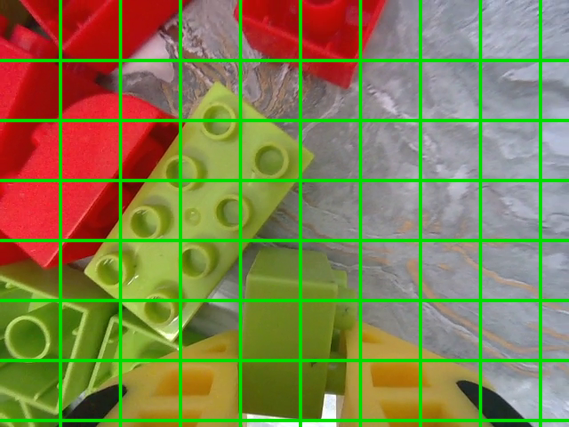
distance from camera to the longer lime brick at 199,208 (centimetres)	9
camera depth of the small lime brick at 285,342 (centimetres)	7
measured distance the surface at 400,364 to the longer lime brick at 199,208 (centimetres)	6
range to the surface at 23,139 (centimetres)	9
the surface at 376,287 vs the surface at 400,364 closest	surface at 400,364
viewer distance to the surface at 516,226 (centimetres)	10
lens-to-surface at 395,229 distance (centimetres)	10
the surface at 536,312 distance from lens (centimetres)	10
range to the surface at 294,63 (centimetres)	10
